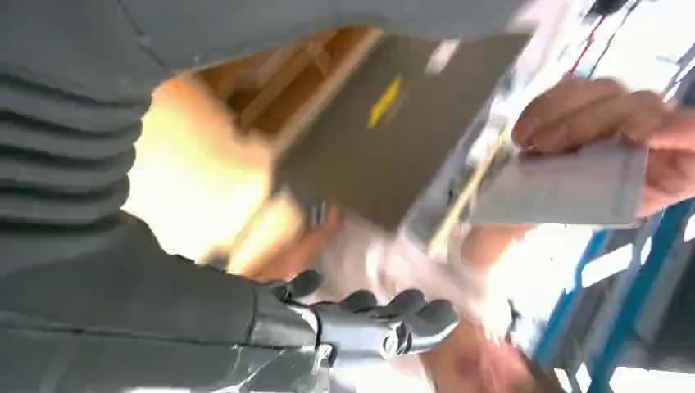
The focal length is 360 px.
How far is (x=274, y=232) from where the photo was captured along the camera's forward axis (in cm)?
74.2

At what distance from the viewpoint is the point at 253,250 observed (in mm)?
709

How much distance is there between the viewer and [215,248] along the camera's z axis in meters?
0.605

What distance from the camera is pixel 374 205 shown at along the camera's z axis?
42.3 centimetres

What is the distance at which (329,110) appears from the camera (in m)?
0.538

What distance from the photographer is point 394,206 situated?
410mm
